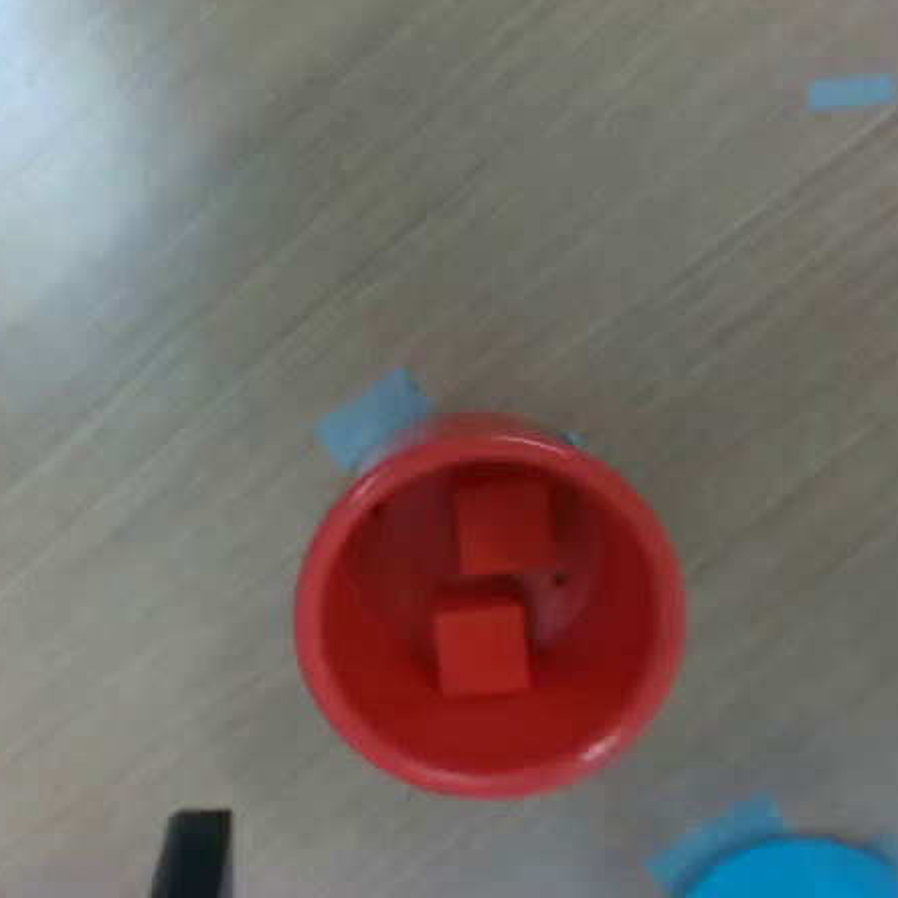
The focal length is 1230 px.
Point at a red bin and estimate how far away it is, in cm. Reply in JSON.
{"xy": [492, 739], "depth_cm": 33.6}
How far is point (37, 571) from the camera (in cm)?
38.2
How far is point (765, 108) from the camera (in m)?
0.35
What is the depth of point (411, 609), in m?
0.37
